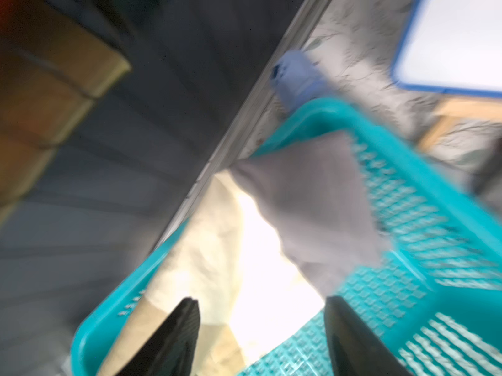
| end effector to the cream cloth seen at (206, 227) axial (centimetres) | 7.1 |
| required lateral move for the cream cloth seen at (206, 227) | left |
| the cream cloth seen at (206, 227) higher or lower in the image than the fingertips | higher |
